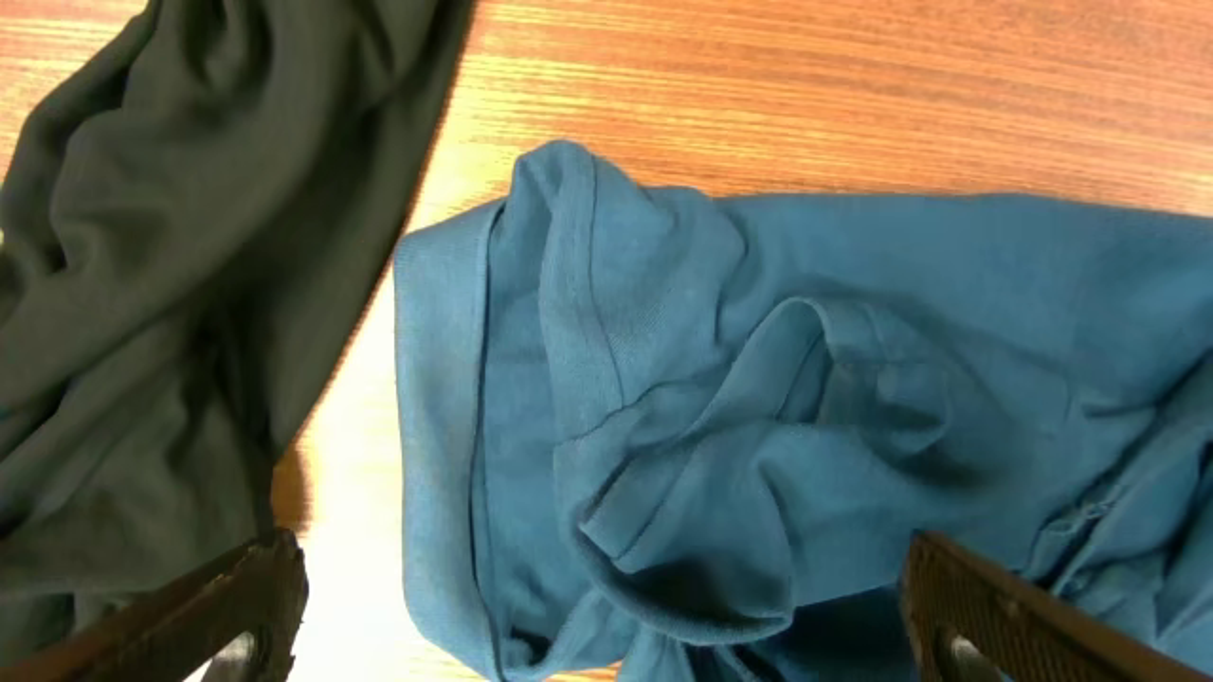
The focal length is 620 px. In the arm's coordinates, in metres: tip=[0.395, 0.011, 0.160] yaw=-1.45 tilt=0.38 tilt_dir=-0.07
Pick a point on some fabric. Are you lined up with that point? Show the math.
Fabric: at (734, 387)
Going straight down, the gripper lands at: (577, 404)
Gap right in the picture ≈ 0.061 m
Gap up in the picture ≈ 0.005 m
Picture right, in the arm's axes = (cos(yaw), sin(yaw)) = (cos(-1.45), sin(-1.45)) = (0.121, -0.993)
Picture up, in the arm's axes = (-sin(yaw), cos(yaw)) = (0.993, 0.121)
Move = gap right × picture right + gap up × picture up = 0.061 × (0.121, -0.993) + 0.005 × (0.993, 0.121) = (0.012, -0.060) m
Target = tip + move = (0.395, 0.011) + (0.012, -0.060) = (0.407, -0.049) m
Length of the move = √(0.012² + (-0.060)²) = 0.061 m
Lined up (within 0.02 m)? 0.061 ≥ 0.02, so no
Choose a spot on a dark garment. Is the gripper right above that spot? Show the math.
Dark garment: at (220, 158)
Going straight down, the gripper lands at: (577, 404)
Gap right in the picture ≈ -0.126 m
Gap up in the picture ≈ 0.087 m
Picture right, in the arm's axes = (cos(yaw), sin(yaw)) = (cos(-1.45), sin(-1.45)) = (0.121, -0.993)
Picture up, in the arm's axes = (-sin(yaw), cos(yaw)) = (0.993, 0.121)
Move = gap right × picture right + gap up × picture up = -0.126 × (0.121, -0.993) + 0.087 × (0.993, 0.121) = (0.071, 0.136) m
Target = tip + move = (0.395, 0.011) + (0.071, 0.136) = (0.466, 0.147) m
Length of the move = √(0.071² + 0.136²) = 0.153 m
Lined up (within 0.02 m)? 0.153 ≥ 0.02, so no
